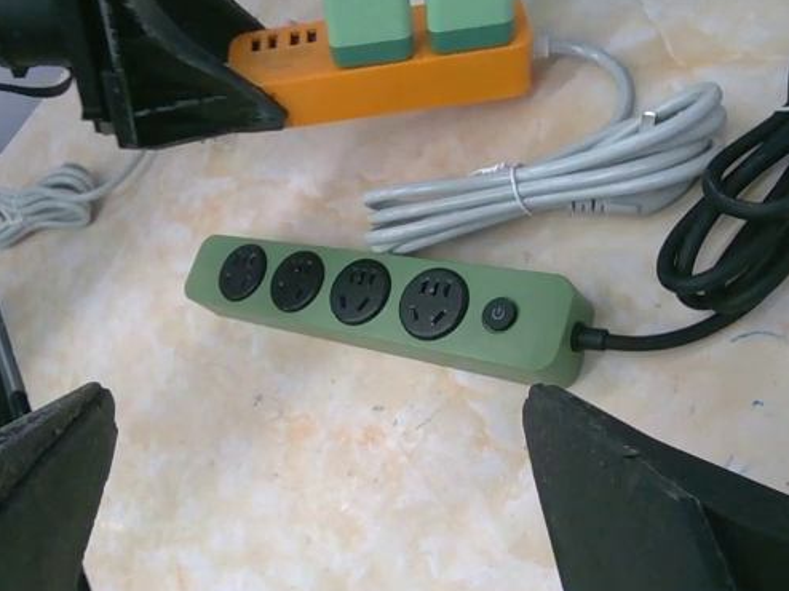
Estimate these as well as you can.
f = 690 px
Would lining up on the green power strip at x=479, y=320 mean heading right? -> yes
Are my finger tips less than 44 centimeters off from the orange USB strip at x=325, y=93? -> yes
Determine if the end effector, advanced 8 centimeters along its pointing direction, would still be short of the green power strip at x=479, y=320. -> yes
